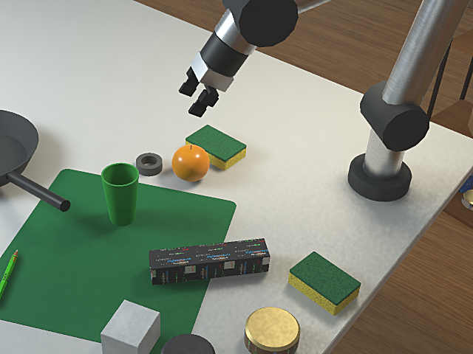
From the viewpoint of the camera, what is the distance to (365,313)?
2105 millimetres

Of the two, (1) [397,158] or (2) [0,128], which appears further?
(2) [0,128]

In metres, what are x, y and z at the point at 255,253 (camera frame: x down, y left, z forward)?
(0.128, -0.032, 1.197)

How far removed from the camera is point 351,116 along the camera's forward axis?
160.9 cm

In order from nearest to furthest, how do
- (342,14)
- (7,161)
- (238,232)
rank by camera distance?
(238,232) → (7,161) → (342,14)

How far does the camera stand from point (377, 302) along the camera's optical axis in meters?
2.143

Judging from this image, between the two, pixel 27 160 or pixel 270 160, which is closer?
pixel 27 160

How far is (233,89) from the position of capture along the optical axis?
65.63 inches

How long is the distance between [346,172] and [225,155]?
249mm

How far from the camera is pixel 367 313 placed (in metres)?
2.107

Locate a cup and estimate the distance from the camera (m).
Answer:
(120, 195), 1.230 m

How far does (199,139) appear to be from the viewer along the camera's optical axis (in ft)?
4.786

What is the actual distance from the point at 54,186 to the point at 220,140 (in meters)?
0.343

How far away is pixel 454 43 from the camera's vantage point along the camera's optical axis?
2.176 m

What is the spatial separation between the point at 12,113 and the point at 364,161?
72.2 cm

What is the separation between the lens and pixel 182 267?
1168 millimetres

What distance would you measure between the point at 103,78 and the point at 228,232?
0.586 metres

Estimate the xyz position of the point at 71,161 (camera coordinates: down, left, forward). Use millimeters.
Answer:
(-32, 330, 1425)
